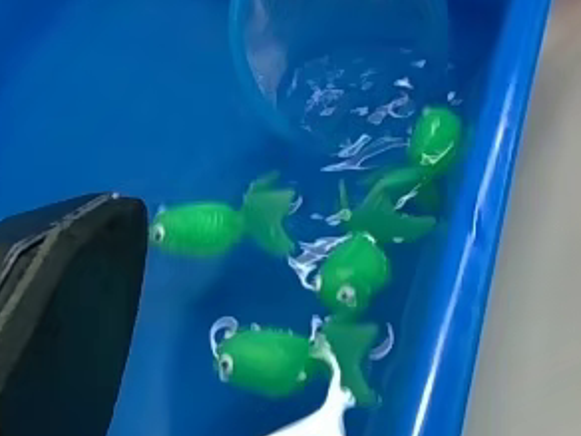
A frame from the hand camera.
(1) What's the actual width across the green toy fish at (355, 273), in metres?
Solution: 0.019
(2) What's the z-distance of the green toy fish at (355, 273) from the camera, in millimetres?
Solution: 188
